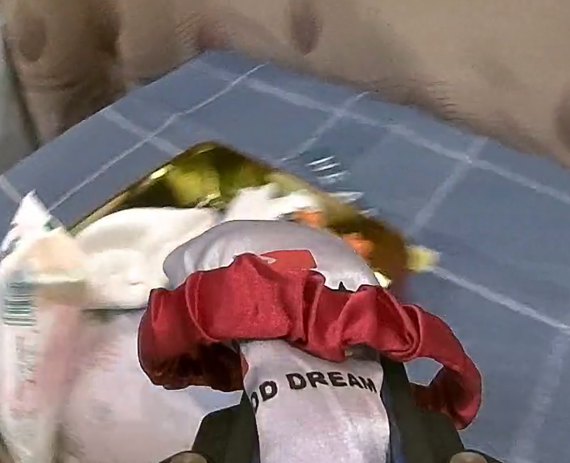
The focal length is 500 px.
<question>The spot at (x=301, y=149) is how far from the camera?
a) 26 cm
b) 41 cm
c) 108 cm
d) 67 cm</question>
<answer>b) 41 cm</answer>
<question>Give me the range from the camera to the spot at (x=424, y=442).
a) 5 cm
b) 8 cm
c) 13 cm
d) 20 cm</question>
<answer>b) 8 cm</answer>
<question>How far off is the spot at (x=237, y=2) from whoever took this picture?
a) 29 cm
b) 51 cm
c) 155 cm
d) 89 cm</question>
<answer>b) 51 cm</answer>
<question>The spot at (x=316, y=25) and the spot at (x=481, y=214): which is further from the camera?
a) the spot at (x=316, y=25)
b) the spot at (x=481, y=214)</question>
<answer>a) the spot at (x=316, y=25)</answer>
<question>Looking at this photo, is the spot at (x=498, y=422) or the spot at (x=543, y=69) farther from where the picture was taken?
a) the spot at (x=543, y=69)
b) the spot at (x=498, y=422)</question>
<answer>a) the spot at (x=543, y=69)</answer>
